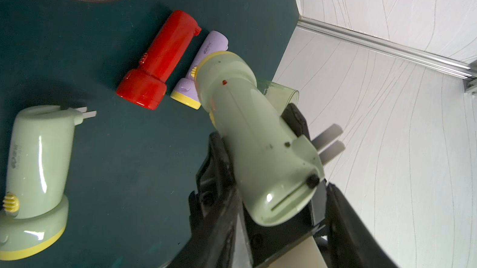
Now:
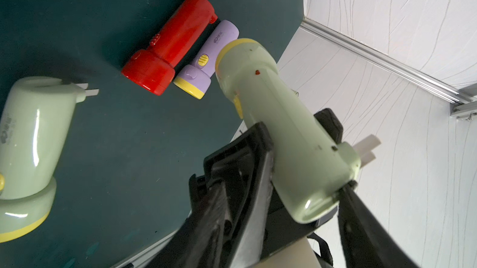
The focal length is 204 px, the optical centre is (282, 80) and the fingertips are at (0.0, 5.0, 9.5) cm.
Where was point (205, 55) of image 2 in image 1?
[196, 66]
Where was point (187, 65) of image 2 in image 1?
[181, 78]
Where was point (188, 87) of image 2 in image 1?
[184, 99]
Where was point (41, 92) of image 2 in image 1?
[40, 118]
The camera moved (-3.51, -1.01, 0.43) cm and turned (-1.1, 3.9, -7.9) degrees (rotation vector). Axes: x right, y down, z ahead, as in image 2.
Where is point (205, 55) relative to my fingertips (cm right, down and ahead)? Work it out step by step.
Match in image 1: (196, 66)
Lens distortion: small
Corrected for the turn = (196, 66) rotated by (1.1, -3.9, 7.9) degrees = (182, 48)
Disparity in x = 182 - 205 = -23 px
Pixels from centre = 182 - 282 = -100 px
Depth = (focal length * move right - pixels from centre * move ahead) / disparity = (204 * (-3.51) - (-100) * 0.43) / (-23) = (-716.04 - (-43)) / (-23) = -673.04 / (-23) = 29.3 cm
Right of the camera: about -11.1 cm
Down from the camera: about -3.4 cm
From the fingertips = (right, down, depth) - fingertips = (-11.1, -3.4, 29.3) - (0.0, 5.0, 9.5) = (-11.1, -8.4, 19.8) cm
Is that point where the fingertips would close? no
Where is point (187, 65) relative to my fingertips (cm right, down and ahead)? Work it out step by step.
Match in image 1: (181, 78)
Lens distortion: small
Corrected for the turn = (181, 78) rotated by (1.1, -3.9, 7.9) degrees = (165, 59)
Disparity in x = 165 - 187 = -22 px
Pixels from centre = 165 - 282 = -117 px
Depth = (focal length * move right - pixels from centre * move ahead) / disparity = (204 * (-3.51) - (-117) * 0.43) / (-22) = (-716.04 - (-50.31)) / (-22) = -665.73 / (-22) = 30.3 cm
Right of the camera: about -14.2 cm
Down from the camera: about -2.1 cm
From the fingertips = (right, down, depth) - fingertips = (-14.2, -2.1, 30.3) - (0.0, 5.0, 9.5) = (-14.2, -7.1, 20.8) cm
Is that point where the fingertips would close? no
